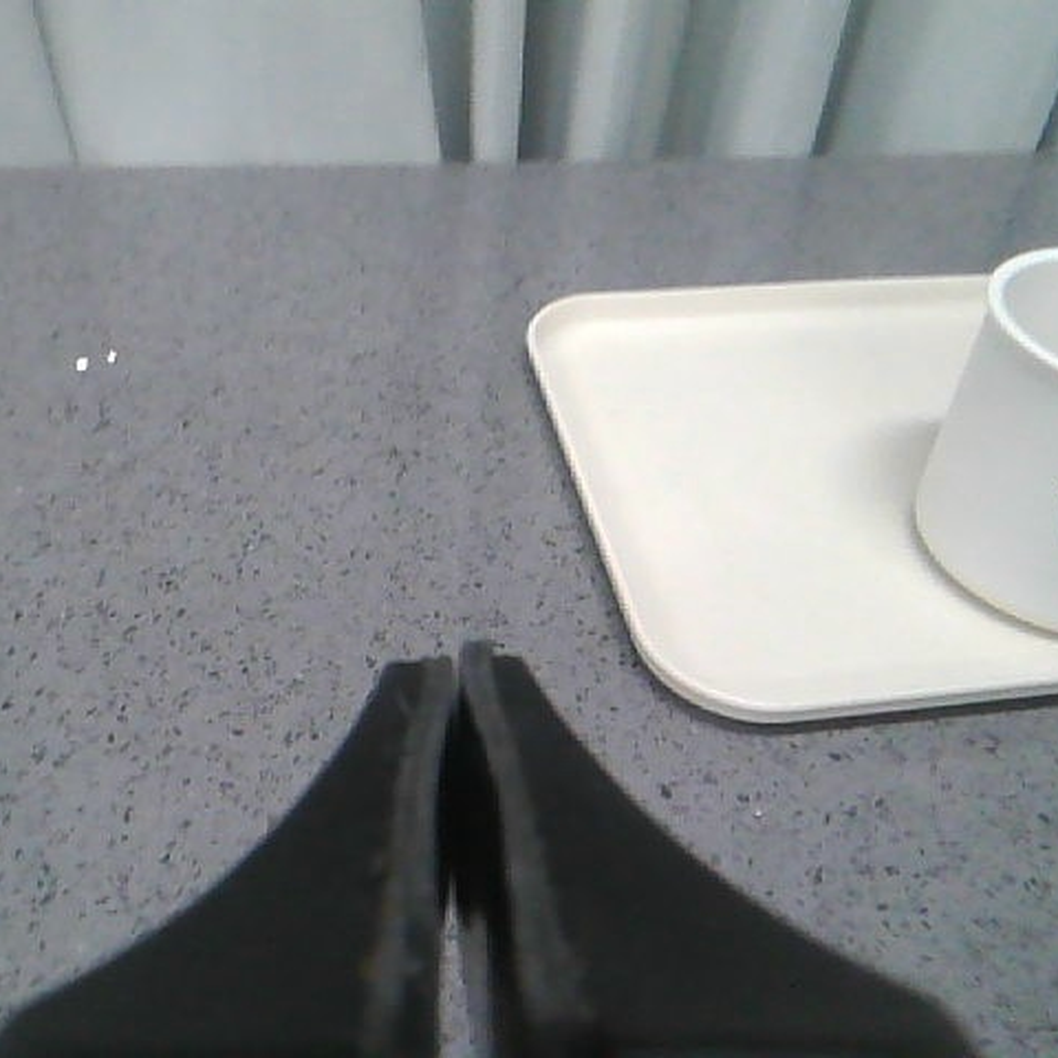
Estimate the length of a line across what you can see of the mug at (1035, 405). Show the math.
Real size ≈ 11.2 cm
Opposite edges: (1035, 252), (1035, 624)
Size in pixels = 624 − 252 = 372 px
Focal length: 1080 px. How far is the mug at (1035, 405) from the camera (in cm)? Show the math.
Distance from the camera = focal length × real size ÷ size in pixels = 1080 × 11.2 ÷ 372 = 32.5 cm
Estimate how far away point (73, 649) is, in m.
0.311
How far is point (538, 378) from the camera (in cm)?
40.9
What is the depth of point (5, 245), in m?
0.490
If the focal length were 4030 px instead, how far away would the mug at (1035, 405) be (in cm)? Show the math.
Distance from the camera = focal length × real size ÷ size in pixels = 4030 × 11.2 ÷ 372 = 121.3 cm
